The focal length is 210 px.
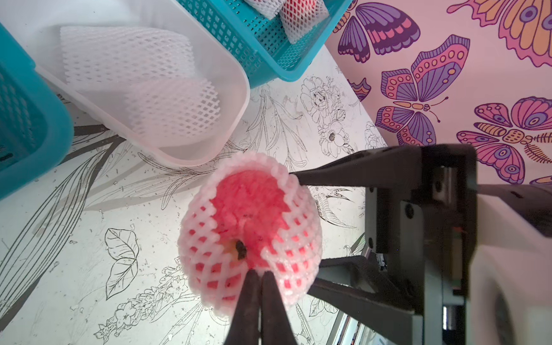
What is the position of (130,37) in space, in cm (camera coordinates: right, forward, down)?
(-16.8, 22.8, -14.6)

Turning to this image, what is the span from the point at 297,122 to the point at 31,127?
360mm

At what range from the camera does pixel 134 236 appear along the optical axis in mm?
234

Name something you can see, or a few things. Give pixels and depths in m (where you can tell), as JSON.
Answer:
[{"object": "red apple", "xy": [247, 206]}, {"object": "white tray", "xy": [240, 84], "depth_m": 0.284}, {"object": "white foam net", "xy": [293, 255]}]

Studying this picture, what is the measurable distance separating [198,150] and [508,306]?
256mm

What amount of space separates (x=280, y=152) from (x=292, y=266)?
0.284m

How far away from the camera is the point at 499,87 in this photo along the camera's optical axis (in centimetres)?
45.3

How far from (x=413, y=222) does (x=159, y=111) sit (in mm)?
238

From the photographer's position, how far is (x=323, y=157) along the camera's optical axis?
0.442 m

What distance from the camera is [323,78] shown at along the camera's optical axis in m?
0.492

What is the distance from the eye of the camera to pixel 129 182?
0.240m

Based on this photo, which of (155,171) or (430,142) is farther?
(430,142)

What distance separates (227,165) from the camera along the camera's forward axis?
0.389 ft

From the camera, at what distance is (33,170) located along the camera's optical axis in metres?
0.123

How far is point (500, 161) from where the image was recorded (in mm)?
535

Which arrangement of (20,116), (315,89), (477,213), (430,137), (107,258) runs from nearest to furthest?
(477,213), (20,116), (107,258), (315,89), (430,137)

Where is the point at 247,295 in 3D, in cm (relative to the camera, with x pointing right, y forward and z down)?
(-1.1, 7.8, 4.1)

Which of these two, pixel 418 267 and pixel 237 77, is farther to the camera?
pixel 237 77
